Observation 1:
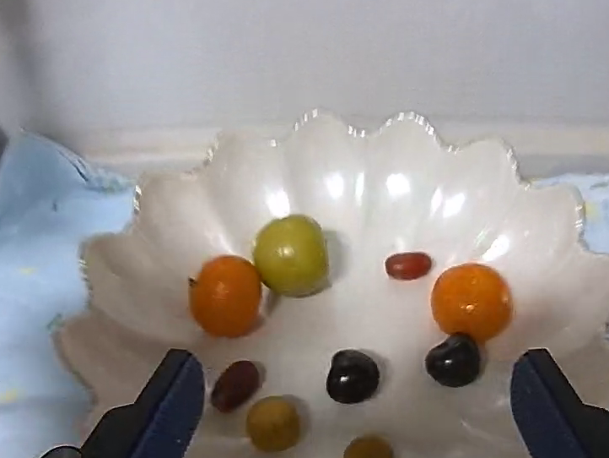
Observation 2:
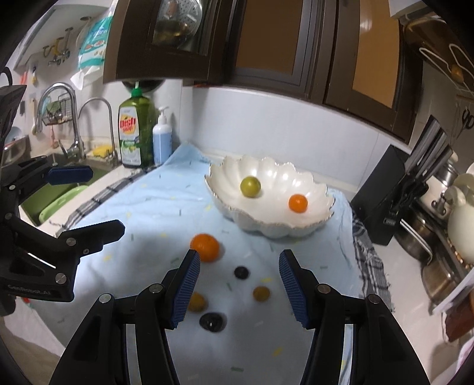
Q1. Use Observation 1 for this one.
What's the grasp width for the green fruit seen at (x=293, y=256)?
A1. The green fruit seen at (x=293, y=256): about 0.043 meters.

